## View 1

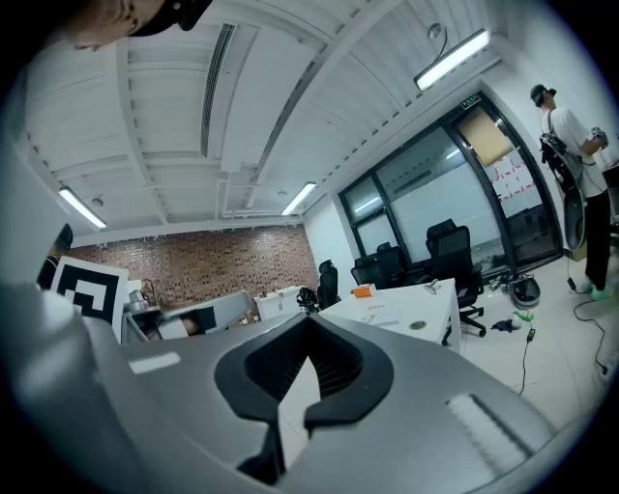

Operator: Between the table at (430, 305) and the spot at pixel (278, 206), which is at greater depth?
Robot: spot at pixel (278, 206)
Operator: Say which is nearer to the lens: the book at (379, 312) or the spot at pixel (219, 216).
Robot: book at (379, 312)
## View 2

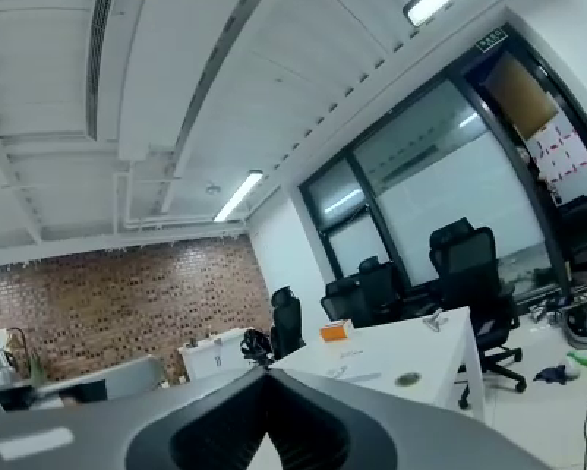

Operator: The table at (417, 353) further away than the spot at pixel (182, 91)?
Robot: no
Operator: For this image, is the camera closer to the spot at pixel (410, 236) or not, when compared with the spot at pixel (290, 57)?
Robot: no
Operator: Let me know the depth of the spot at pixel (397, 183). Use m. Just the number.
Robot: 2.56
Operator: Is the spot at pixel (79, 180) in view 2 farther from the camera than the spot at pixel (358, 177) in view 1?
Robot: no
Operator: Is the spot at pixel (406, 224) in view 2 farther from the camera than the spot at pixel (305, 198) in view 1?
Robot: no
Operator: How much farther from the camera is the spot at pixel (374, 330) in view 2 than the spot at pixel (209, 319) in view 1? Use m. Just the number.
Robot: 0.85
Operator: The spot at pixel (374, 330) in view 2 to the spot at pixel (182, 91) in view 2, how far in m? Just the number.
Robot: 1.88
